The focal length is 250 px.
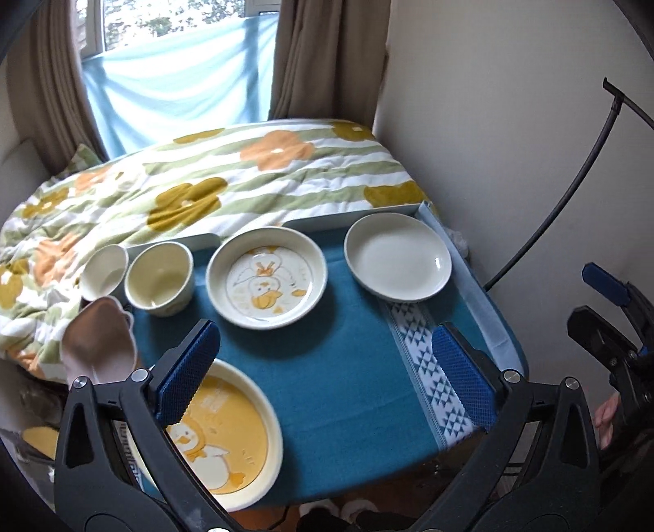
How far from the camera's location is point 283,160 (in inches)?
35.25

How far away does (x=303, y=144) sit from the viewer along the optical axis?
0.96 metres

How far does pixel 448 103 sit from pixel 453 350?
950mm

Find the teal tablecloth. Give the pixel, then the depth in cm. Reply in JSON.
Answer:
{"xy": [339, 393], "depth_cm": 27.3}

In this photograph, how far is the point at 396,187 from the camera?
0.83m

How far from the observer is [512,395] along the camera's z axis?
0.05 m

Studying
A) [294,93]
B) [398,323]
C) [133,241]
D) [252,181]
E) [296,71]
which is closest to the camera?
[398,323]

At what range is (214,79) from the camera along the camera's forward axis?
1041 mm

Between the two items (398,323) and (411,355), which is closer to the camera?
(411,355)

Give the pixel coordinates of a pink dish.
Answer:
(97, 344)

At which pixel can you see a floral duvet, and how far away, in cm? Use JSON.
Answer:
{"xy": [228, 180], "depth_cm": 80.7}

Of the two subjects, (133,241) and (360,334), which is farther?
(133,241)

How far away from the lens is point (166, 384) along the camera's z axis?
6.1 centimetres

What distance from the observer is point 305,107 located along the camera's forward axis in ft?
3.89

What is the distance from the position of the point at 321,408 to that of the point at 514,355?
0.957ft

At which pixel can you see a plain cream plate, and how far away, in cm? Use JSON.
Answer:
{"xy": [398, 258], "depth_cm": 41.8}

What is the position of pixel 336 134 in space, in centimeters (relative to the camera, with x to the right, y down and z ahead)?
(4.0, -51.6, 103.9)

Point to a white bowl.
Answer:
(104, 272)

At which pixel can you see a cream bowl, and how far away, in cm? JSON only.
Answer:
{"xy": [159, 278], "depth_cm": 32.5}

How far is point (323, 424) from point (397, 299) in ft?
0.63

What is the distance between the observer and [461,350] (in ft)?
0.27

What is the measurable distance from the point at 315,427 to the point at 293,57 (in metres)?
1.35

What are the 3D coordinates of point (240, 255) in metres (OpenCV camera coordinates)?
(-0.138, 0.008, 0.385)
